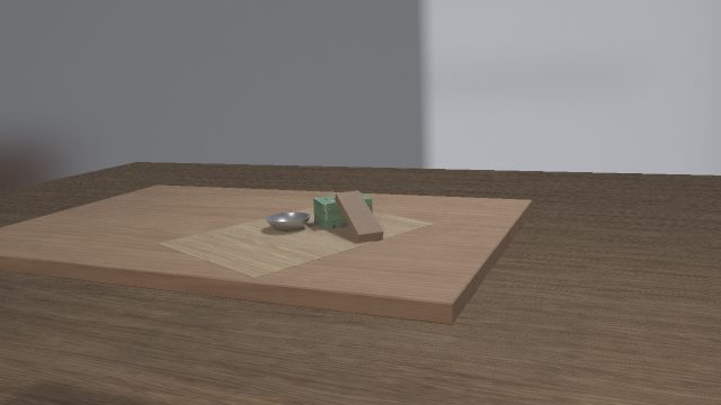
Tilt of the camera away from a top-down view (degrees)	78°
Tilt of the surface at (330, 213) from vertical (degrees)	0°
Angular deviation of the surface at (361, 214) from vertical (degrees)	66°
